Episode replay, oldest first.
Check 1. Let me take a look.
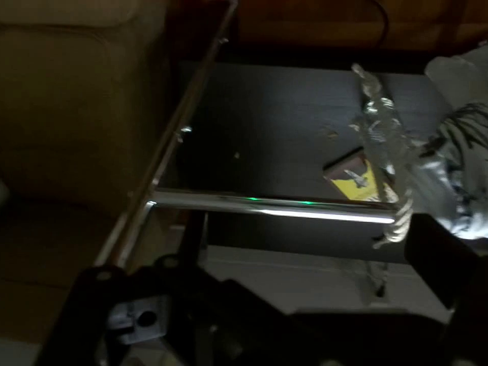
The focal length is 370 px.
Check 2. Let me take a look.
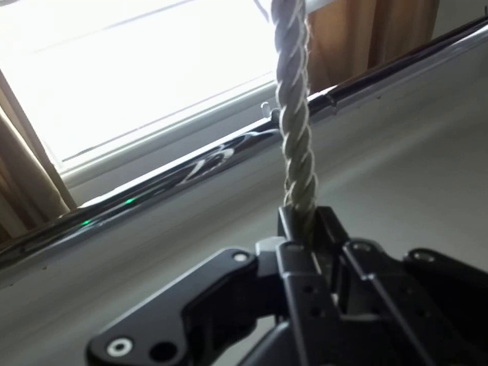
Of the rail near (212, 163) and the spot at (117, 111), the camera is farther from the spot at (117, 111).
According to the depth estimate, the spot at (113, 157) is 1076 millimetres from the camera.
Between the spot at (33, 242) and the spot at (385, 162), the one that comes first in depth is the spot at (33, 242).
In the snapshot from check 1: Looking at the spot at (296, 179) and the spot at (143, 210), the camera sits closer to the spot at (143, 210).
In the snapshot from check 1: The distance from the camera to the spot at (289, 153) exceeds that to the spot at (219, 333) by 792 millimetres.
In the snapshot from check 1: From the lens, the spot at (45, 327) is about 882 millimetres away.
